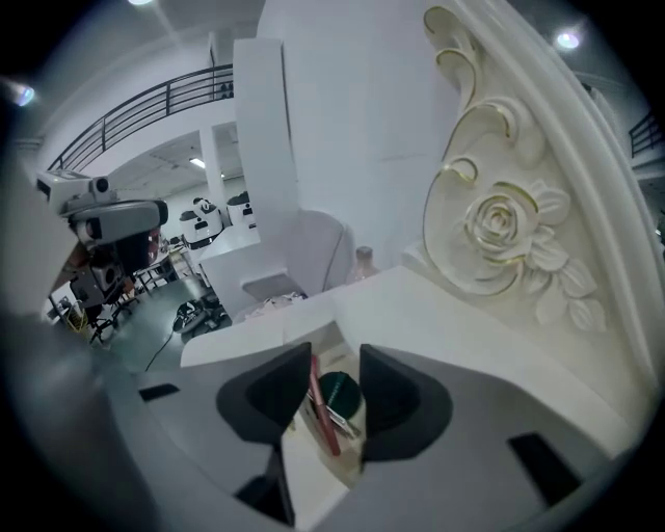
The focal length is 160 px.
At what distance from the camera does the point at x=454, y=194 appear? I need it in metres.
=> Roughly 0.126 metres.
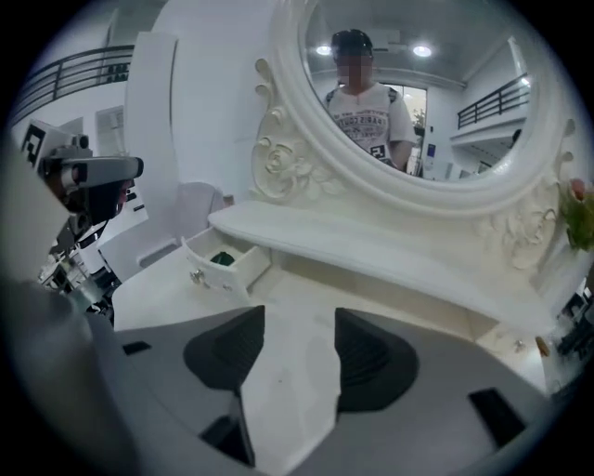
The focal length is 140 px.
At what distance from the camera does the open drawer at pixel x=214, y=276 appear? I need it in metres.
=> Roughly 0.182 metres.
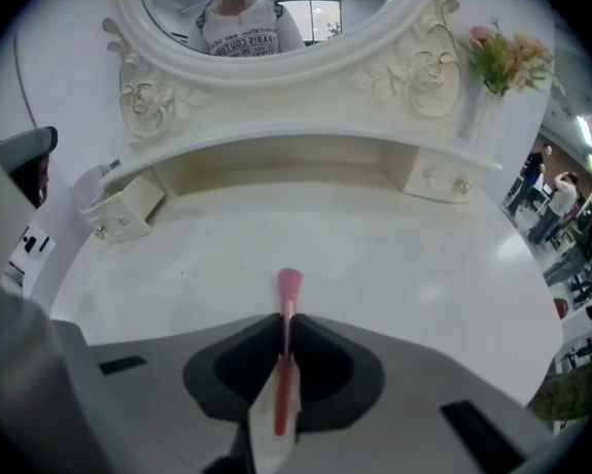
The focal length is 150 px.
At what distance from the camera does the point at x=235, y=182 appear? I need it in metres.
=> Roughly 0.250 metres.
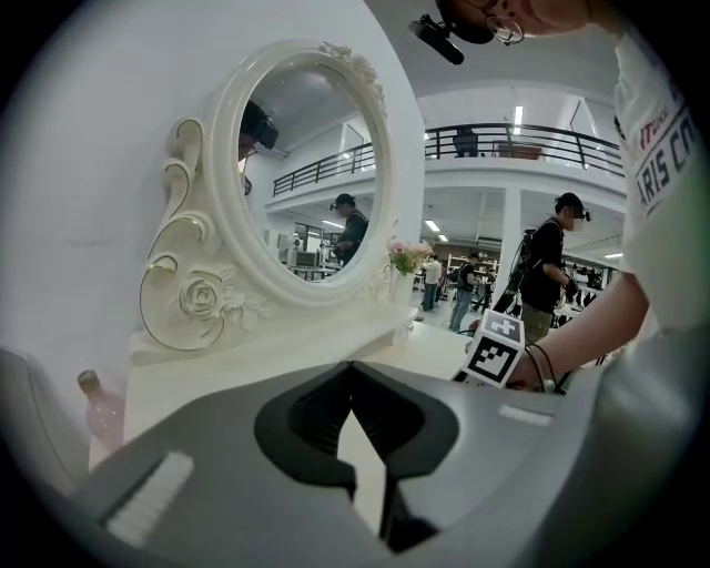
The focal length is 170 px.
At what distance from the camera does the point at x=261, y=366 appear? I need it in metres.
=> Roughly 0.210 metres.
